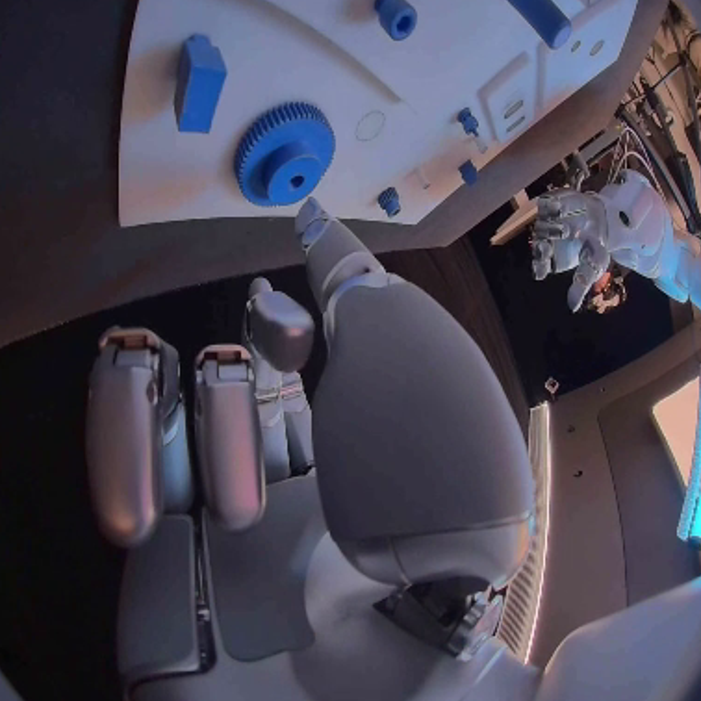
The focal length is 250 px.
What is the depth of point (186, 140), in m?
0.10
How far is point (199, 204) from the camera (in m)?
0.14
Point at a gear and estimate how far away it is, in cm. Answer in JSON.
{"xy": [282, 156], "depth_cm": 11.7}
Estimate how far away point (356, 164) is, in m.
0.18
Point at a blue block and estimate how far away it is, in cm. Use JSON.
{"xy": [201, 80], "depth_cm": 5.7}
